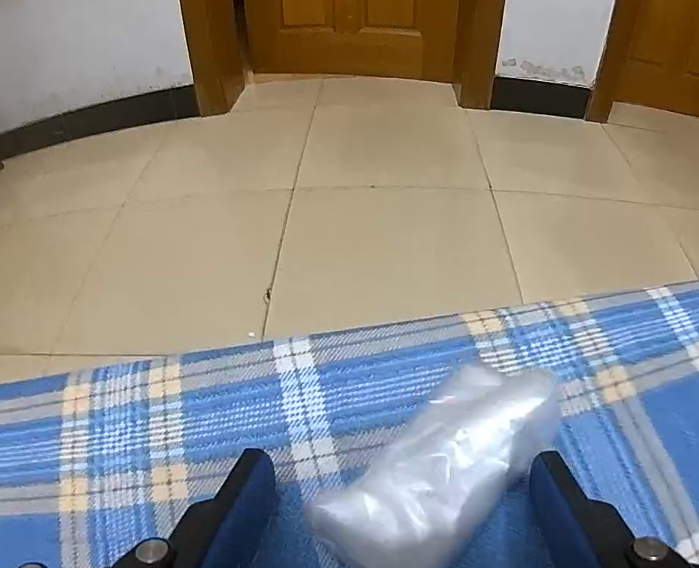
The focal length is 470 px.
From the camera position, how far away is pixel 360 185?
1182 millimetres

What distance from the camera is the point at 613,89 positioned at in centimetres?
133.8

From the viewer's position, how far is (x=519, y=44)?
127.4cm

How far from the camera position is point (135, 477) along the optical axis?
0.130 m

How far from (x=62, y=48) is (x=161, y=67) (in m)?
0.418

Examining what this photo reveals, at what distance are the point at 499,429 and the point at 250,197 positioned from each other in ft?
3.744

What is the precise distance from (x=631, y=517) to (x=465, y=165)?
1.209 m

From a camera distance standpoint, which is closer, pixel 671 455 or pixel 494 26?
pixel 671 455

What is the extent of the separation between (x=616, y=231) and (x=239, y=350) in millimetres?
1134

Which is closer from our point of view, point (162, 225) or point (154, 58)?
point (162, 225)

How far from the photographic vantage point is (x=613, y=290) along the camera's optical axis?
907mm

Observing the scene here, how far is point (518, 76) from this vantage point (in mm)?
1361

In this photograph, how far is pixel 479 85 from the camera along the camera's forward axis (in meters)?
1.403

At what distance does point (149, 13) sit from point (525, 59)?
1.226 meters

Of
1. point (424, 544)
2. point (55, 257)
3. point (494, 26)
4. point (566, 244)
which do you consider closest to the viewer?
point (424, 544)

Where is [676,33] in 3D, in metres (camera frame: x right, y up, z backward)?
(1.225, 1.047, -1.303)

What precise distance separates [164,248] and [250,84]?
0.914m

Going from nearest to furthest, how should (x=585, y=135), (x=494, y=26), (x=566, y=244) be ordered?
(x=566, y=244) → (x=494, y=26) → (x=585, y=135)

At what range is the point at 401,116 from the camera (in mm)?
1420

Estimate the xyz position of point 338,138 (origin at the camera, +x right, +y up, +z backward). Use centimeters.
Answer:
(-4.1, 43.5, -134.4)

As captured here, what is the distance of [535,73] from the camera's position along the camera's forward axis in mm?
1342

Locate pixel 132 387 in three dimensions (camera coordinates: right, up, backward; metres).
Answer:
(-0.079, -0.035, -0.152)
